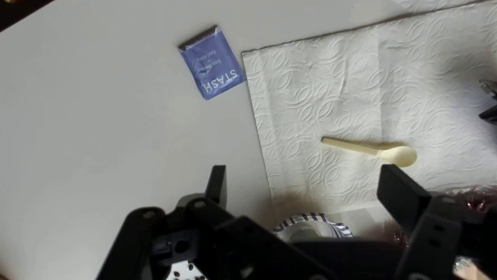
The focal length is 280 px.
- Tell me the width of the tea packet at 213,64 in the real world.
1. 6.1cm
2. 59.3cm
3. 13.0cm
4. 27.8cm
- 1.
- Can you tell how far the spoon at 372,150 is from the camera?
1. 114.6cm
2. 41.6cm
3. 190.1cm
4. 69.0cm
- 2.
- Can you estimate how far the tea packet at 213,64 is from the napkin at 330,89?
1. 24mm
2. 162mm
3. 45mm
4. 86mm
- 2.
